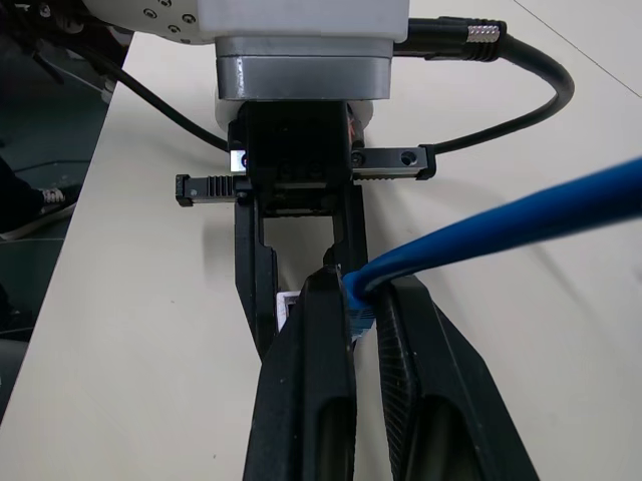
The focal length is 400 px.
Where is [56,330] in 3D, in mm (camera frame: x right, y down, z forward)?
(-121, 41, 182)

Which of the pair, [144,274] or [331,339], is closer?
[331,339]

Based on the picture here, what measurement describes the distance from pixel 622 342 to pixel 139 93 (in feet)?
0.897

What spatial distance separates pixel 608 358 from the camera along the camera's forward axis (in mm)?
190

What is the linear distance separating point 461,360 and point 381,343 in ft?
0.056

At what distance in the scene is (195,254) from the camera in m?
0.204

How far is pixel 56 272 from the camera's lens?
0.200m

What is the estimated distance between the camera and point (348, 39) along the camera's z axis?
9.2 cm

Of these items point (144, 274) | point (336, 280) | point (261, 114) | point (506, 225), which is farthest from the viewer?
point (144, 274)

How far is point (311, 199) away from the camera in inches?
5.94

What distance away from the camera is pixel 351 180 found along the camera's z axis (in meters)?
0.145

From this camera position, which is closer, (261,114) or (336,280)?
(336,280)

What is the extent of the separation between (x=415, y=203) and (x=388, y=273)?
0.546 feet

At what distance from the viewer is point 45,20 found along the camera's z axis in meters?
0.160

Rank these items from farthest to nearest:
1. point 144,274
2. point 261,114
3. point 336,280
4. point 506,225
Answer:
point 144,274
point 261,114
point 336,280
point 506,225

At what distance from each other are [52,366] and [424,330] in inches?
6.91

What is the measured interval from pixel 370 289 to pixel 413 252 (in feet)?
0.058

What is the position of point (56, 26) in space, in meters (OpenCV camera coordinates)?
(-0.108, -0.090, 0.162)

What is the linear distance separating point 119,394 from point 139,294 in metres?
0.047

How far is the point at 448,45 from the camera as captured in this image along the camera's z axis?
0.113 metres

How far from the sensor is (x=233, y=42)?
3.56 inches

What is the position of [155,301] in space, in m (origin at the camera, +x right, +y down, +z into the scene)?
(-0.077, 0.029, 0.189)

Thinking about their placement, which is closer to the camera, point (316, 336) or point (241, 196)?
point (316, 336)
